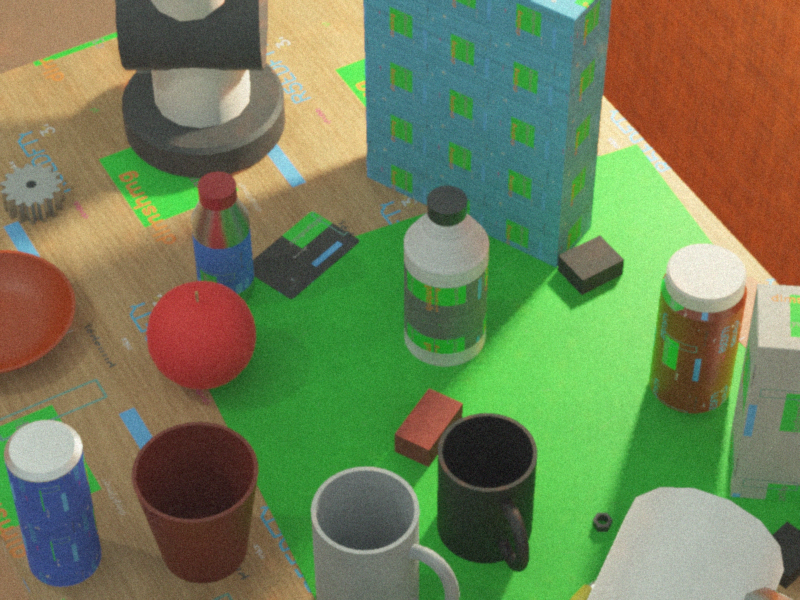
Operator: Please tell me the depth of the block near <427, 427> as seen from the camera. [metres]
Robot: The depth is 1.61 meters.
Operator: Tell me the distance from the camera to the nut near <602, 526>. [metres]
Robot: 1.56 meters.
Operator: I'd like the distance from the camera to the spot at pixel <686, 293>. [metres]
Robot: It's 1.55 meters away.
Operator: The bottle near <222, 235> — depth (metres)?
Robot: 1.66 meters from the camera.
Operator: Distance of the block near <427, 427> relative to the spot at pixel <268, 273> (metres)?
Robot: Approximately 0.22 meters.
Operator: How far away does the cup near <198, 489> sit from the point where this was shot (metres)?
Robot: About 1.56 meters.
Operator: Depth of the spot at pixel <655, 339> from the viewer (metres)?
Robot: The camera is 1.62 meters from the spot at pixel <655, 339>.
Operator: For this image, determine the depth of the spot at pixel <365, 599>. [metres]
Robot: The depth is 1.46 meters.
